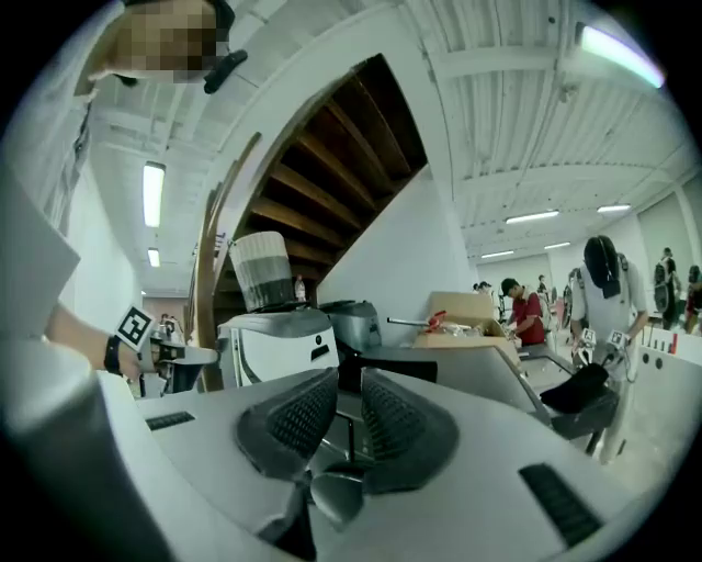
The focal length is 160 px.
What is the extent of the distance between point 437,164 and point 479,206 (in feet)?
6.322

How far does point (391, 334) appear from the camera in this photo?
173.4 cm

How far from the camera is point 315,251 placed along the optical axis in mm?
1813

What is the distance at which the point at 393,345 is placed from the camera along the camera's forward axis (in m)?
1.713

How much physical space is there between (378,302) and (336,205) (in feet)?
3.588

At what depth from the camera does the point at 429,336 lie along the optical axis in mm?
921

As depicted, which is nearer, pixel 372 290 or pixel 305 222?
pixel 305 222

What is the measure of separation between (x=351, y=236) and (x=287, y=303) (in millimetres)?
1334

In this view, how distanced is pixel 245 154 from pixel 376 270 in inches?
64.57

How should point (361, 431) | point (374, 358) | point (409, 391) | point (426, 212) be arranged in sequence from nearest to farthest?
point (409, 391) → point (361, 431) → point (374, 358) → point (426, 212)

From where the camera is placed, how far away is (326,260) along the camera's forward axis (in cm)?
195.6

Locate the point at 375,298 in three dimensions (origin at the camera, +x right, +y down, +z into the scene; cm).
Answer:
(27.4, 14.4, 182.8)

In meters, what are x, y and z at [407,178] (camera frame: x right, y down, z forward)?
(0.628, -1.191, 1.607)

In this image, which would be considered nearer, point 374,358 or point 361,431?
point 361,431

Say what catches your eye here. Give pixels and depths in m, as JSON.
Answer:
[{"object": "cardboard box", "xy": [472, 314], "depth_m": 1.257}, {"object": "white washing machine", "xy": [274, 345], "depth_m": 0.676}]

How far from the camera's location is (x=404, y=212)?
1691mm

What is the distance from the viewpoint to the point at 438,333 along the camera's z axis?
37.18 inches

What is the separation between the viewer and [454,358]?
0.526 m
